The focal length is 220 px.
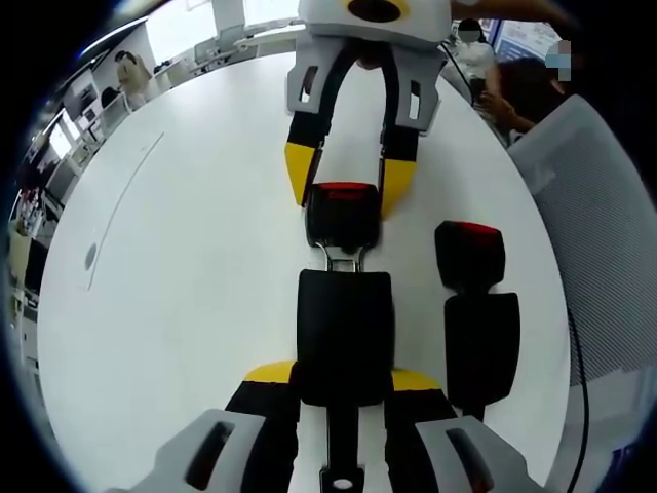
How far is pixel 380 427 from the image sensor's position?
0.357 feet

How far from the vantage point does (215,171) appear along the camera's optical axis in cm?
18.7

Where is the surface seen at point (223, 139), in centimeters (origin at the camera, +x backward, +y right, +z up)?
(-20.9, -14.0, 14.7)

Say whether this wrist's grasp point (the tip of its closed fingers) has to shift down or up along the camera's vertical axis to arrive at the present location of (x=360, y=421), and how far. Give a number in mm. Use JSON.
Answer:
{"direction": "down", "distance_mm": 44}

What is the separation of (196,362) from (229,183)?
15.9 centimetres

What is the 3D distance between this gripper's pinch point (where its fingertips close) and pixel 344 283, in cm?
4.6

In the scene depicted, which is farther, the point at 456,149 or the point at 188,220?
the point at 456,149

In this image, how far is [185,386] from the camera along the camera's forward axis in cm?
11.4

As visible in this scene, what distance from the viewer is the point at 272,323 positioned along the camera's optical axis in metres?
0.135

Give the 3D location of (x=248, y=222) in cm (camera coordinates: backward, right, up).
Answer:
(-16.3, -7.2, 3.0)

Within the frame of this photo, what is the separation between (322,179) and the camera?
0.179m

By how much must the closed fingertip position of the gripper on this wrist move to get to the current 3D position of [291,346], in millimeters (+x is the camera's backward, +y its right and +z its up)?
(-15, -34, 3)

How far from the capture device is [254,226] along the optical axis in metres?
0.162

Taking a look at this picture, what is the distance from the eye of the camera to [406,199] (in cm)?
17.2

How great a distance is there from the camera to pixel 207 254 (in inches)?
6.03

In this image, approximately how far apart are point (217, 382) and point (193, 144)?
0.277 m

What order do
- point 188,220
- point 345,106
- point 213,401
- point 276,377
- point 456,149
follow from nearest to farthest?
point 276,377 → point 213,401 → point 188,220 → point 456,149 → point 345,106

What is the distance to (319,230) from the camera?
0.143 metres

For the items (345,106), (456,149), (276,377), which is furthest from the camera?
(345,106)

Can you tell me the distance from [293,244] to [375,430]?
0.468 feet

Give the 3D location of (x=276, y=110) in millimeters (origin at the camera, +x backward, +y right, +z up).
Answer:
(-228, -80, 196)

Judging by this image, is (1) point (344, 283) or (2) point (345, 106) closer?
(1) point (344, 283)

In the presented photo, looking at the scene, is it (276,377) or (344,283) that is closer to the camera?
(276,377)

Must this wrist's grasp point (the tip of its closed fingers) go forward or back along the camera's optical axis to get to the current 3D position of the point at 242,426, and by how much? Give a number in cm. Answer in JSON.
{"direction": "back", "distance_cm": 6.5}

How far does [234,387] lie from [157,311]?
0.095m

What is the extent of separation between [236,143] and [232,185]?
0.070 meters

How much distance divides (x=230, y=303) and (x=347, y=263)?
0.290ft
